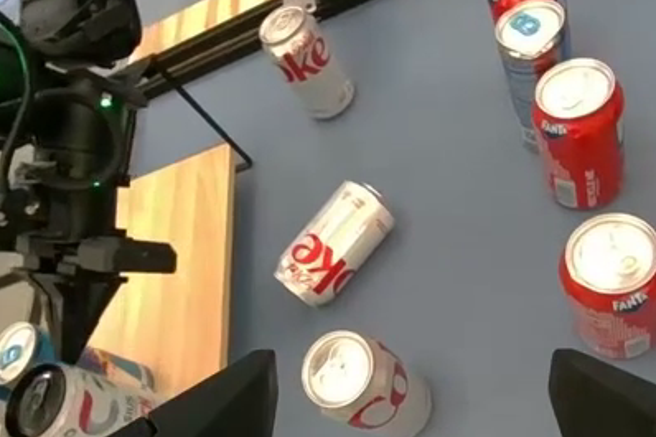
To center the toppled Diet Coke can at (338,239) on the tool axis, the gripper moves 0.04 m left and 0.08 m down.
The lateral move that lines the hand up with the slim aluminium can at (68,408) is 0.21 m left.
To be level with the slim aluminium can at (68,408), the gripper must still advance 0.21 m.
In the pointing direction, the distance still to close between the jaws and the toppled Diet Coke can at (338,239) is 0.38 m.
